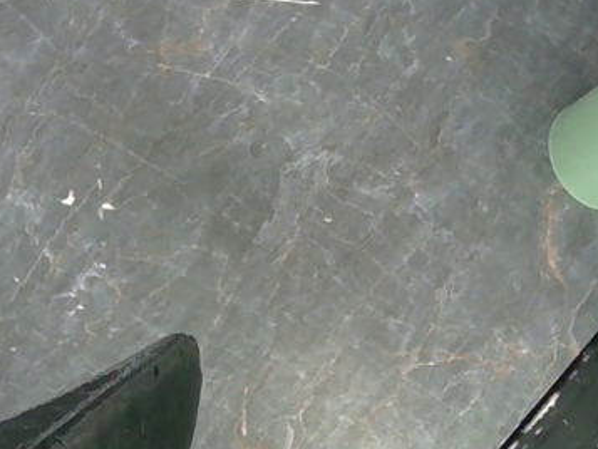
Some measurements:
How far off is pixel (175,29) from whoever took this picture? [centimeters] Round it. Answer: 58 cm
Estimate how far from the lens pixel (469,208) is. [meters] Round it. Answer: 0.60 m
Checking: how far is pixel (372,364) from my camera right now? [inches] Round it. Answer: 21 in
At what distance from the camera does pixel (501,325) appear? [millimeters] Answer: 576 mm
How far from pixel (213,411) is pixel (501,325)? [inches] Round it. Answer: 9 in
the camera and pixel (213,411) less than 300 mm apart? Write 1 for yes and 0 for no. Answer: 0
